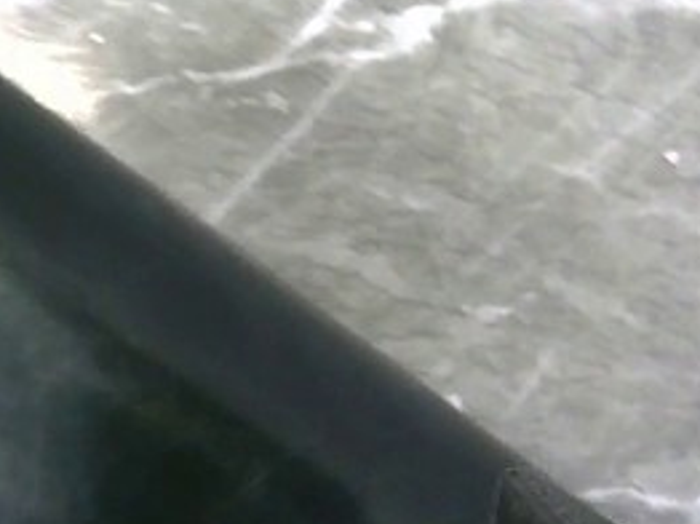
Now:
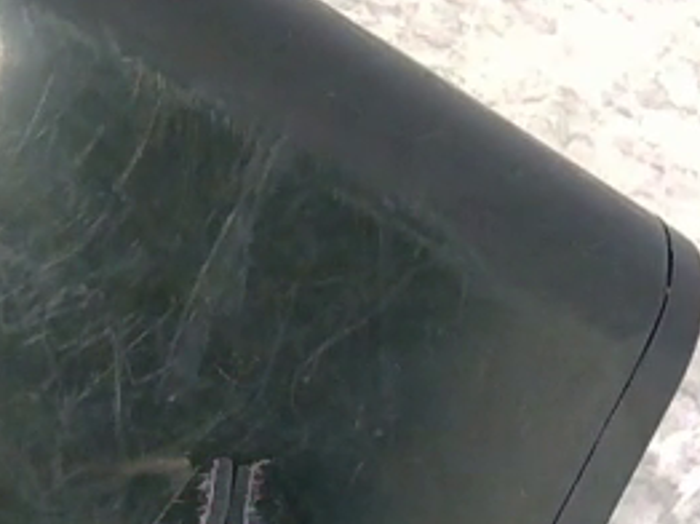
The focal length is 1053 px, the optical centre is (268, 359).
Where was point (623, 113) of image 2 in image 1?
[629, 195]
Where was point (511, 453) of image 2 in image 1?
out of view
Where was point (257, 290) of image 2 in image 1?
out of view
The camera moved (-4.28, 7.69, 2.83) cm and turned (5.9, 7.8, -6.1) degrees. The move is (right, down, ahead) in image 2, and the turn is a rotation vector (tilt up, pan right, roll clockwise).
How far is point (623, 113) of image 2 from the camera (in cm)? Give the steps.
In image 1: (629, 195)
Lens distortion: small
Without the rotation = (629, 195) rotated by (-5.9, -7.8, 6.1) degrees = (482, 339)
Shift in y = 339 - 113 = 226 px
Pixels from centre = 339 - 359 = -20 px
Depth = (focal length · move down - pixels from centre · move ahead) / shift = (1053 · 7.69 - (-20) · 2.83) / 226 = (8097.57 - (-56.6)) / 226 = 8154.17 / 226 = 36.1 cm
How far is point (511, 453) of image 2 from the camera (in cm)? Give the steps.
In image 1: out of view, so can't triangulate
Depth ≈ 15.5 cm
